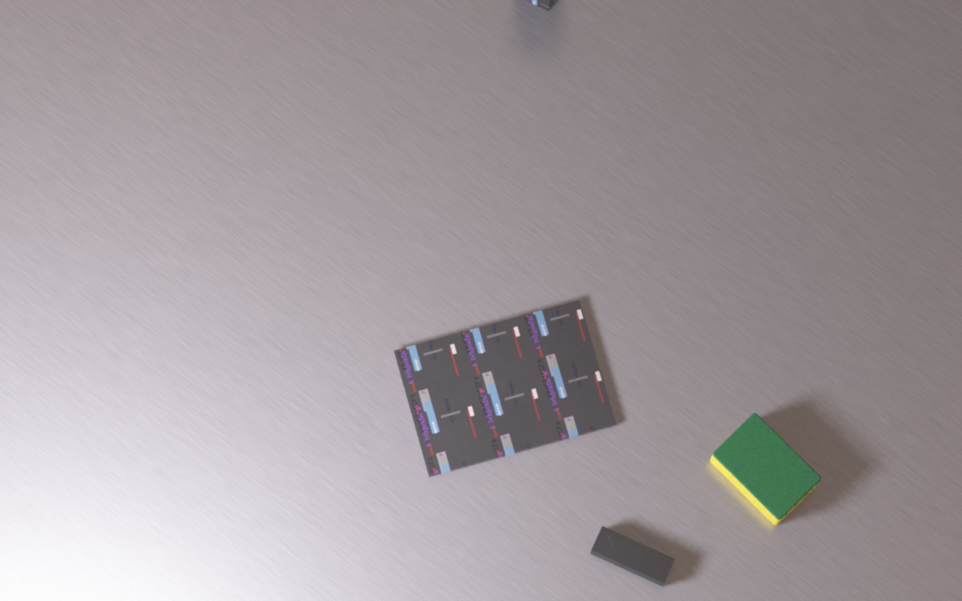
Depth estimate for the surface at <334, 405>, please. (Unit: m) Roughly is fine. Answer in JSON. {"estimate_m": 2.7}
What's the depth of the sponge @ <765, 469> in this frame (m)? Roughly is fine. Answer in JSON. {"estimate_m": 2.7}
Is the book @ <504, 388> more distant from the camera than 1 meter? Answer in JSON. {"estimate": true}
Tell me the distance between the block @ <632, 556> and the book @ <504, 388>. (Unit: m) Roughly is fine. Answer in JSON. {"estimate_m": 0.2}
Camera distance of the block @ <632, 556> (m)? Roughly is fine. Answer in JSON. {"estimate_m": 2.7}
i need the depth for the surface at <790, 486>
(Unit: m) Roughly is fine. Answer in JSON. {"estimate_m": 2.7}
